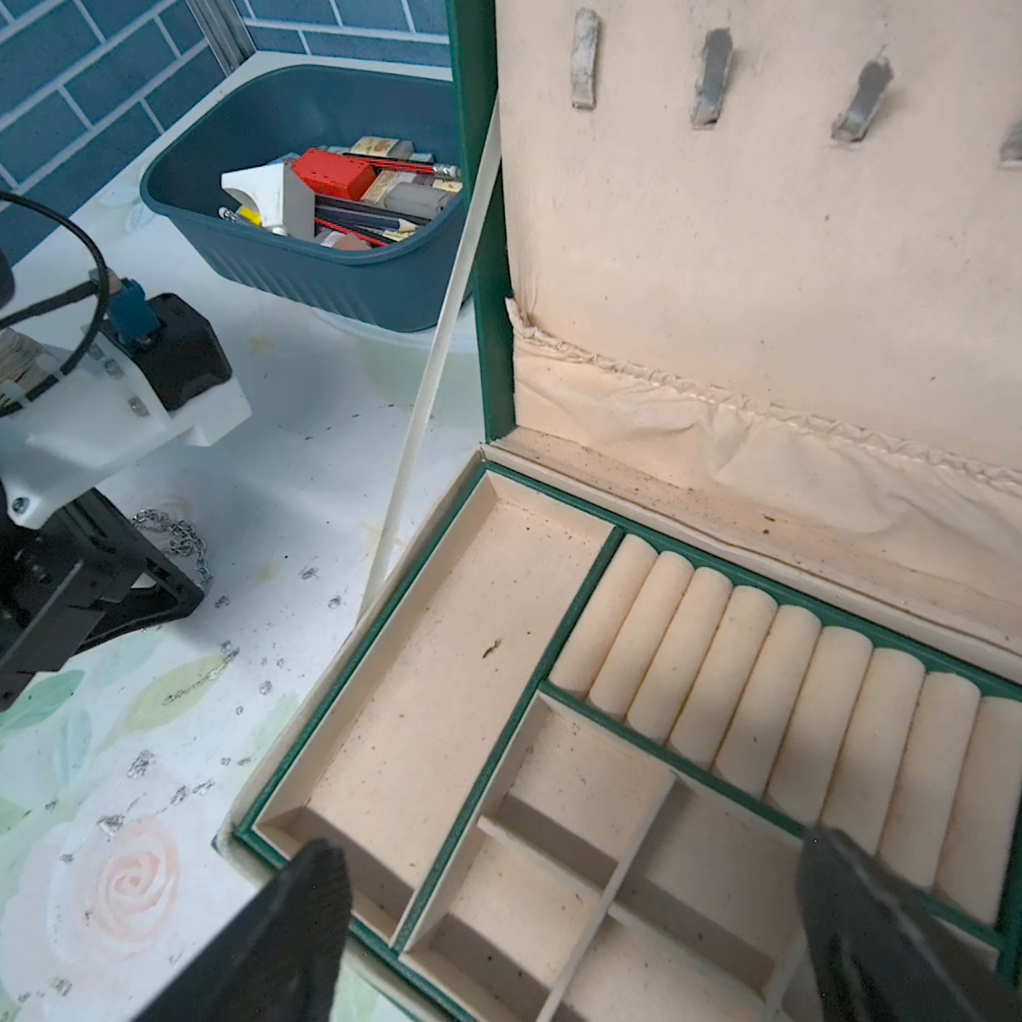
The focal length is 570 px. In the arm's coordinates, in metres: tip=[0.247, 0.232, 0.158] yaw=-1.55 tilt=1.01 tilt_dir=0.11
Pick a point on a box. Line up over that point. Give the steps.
Box: at (945, 410)
Spot straight below the gripper: (607, 876)
Error right in the picture ≈ 0.117 m
Error up in the picture ≈ 0.122 m
Picture right, in the arm's axes = (cos(yaw), sin(yaw)) = (cos(-1.55), sin(-1.55)) = (0.021, -1.000)
Picture up, in the arm's axes = (-sin(yaw), cos(yaw)) = (1.000, 0.021)
Move = error right × picture right + error up × picture up = 0.117 × (0.021, -1.000) + 0.122 × (1.000, 0.021) = (0.124, -0.114) m
New position = tip + move = (0.247, 0.232) + (0.124, -0.114) = (0.371, 0.118) m
Length of the move = √(0.124² + (-0.114)²) = 0.168 m
Lined up already (within 0.02 m)? 0.168 ≥ 0.02, so no
